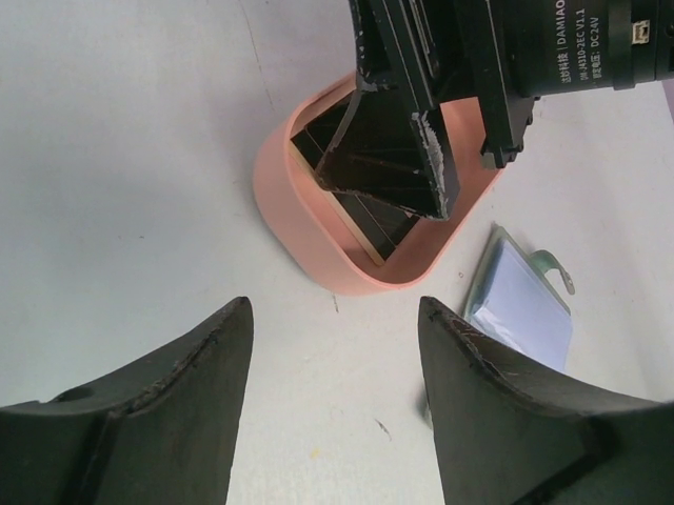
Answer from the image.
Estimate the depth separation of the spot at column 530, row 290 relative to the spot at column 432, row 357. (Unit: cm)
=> The spot at column 530, row 290 is more remote from the camera than the spot at column 432, row 357 by 19.6 cm.
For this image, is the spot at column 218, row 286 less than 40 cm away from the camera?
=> Yes
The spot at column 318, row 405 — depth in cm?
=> From where the picture was taken, the spot at column 318, row 405 is about 22.1 cm away.
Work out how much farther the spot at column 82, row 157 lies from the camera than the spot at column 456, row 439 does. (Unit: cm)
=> The spot at column 82, row 157 is more remote from the camera than the spot at column 456, row 439 by 8.5 cm.
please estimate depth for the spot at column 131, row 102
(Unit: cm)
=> The distance from the camera to the spot at column 131, row 102 is 20.3 cm.
